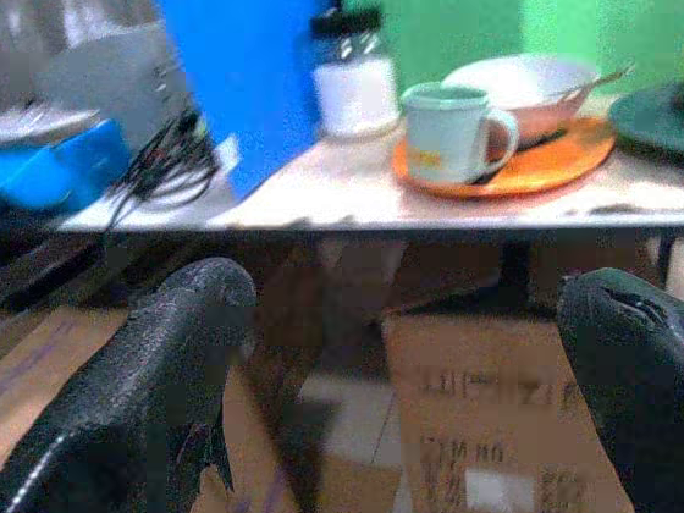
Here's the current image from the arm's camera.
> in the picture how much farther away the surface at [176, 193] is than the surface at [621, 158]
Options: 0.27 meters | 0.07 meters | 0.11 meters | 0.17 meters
0.11 meters
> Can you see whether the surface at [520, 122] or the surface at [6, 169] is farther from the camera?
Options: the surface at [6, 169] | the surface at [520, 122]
the surface at [6, 169]
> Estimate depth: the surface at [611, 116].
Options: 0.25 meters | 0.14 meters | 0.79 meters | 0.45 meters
0.45 meters
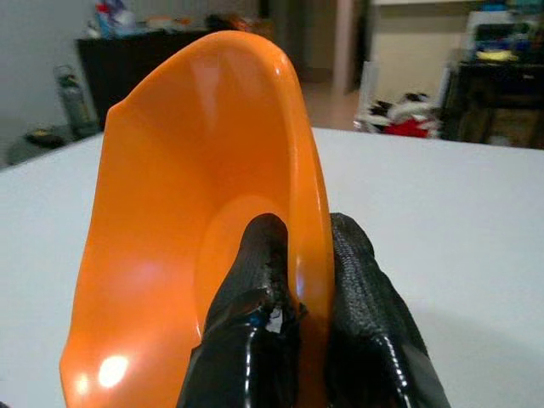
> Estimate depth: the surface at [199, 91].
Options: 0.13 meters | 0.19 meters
0.13 meters
